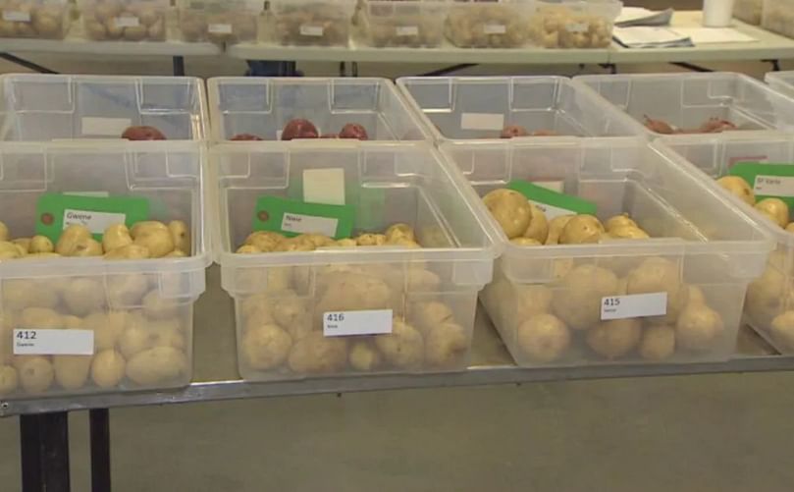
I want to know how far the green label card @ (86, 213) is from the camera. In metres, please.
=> 2.3
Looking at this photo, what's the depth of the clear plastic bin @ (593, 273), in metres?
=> 2.1
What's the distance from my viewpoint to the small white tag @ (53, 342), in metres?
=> 2.0
